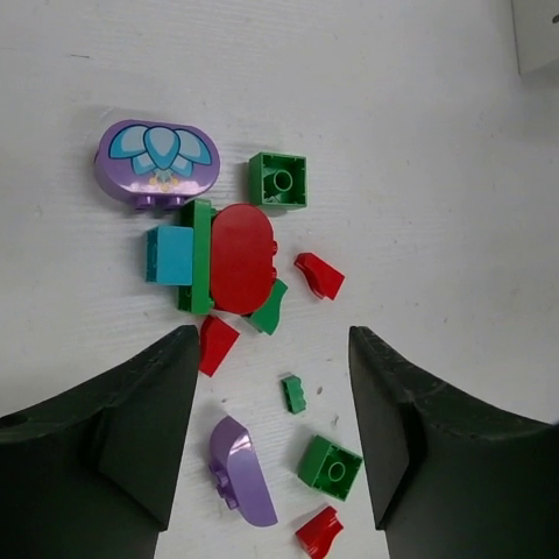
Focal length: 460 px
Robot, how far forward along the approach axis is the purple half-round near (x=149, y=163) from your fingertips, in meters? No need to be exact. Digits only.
0.12
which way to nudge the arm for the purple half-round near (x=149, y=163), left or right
left
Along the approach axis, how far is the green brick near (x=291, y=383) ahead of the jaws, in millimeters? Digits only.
60
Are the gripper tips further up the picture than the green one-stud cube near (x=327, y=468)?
yes
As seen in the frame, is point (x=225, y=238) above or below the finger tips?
above
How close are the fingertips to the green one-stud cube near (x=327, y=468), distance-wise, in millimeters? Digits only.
190
